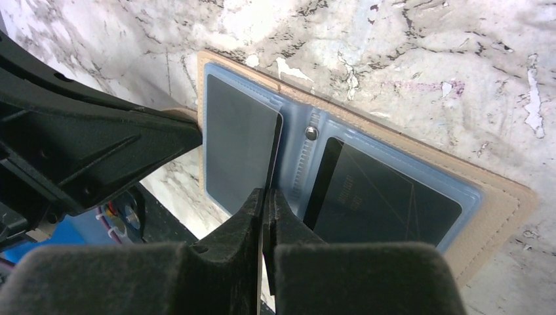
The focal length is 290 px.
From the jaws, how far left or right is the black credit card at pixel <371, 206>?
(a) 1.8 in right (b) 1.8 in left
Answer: (a)
